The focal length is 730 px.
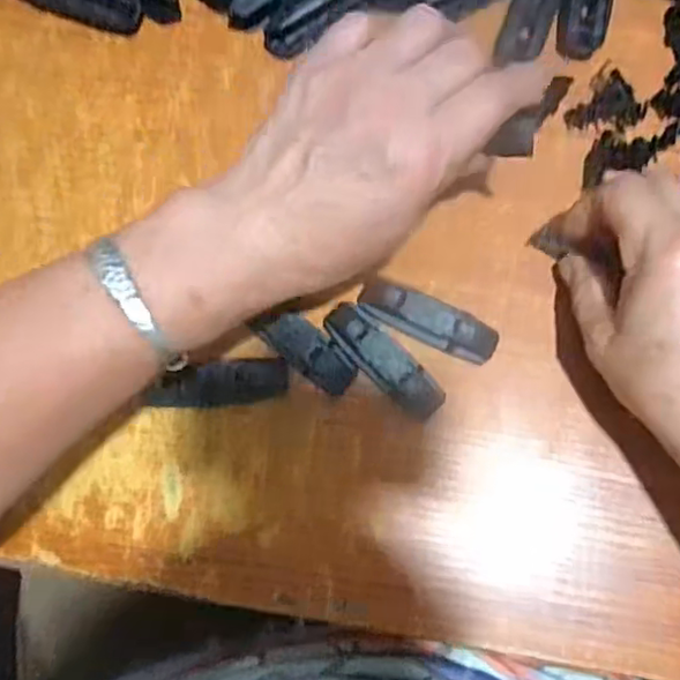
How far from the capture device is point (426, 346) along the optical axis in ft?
1.217

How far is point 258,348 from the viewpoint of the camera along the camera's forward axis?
1.239ft

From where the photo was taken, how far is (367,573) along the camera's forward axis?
0.358m

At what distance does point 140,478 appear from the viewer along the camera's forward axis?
0.373m

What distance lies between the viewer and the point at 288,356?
370 mm

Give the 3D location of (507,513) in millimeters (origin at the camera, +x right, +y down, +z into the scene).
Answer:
(84, 87, 357)

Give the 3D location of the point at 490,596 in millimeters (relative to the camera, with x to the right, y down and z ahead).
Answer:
(74, 127, 349)

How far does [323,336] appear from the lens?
1.199 ft

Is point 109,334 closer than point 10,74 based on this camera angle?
Yes

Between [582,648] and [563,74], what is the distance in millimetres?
295

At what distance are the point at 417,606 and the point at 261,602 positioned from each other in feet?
0.253

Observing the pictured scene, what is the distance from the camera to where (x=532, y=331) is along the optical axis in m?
0.368

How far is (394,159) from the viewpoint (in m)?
0.278

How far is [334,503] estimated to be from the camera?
366 millimetres

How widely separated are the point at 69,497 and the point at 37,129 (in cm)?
19.9

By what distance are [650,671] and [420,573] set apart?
118mm

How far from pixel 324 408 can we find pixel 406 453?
0.048 meters

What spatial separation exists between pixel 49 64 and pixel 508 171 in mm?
262

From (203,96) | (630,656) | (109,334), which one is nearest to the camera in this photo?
(109,334)

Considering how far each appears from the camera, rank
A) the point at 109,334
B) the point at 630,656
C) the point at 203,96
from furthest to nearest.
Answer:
1. the point at 203,96
2. the point at 630,656
3. the point at 109,334

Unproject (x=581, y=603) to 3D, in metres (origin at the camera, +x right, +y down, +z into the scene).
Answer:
(0.117, 0.128, 0.341)

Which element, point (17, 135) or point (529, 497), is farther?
point (17, 135)

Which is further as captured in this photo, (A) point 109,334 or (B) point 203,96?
(B) point 203,96
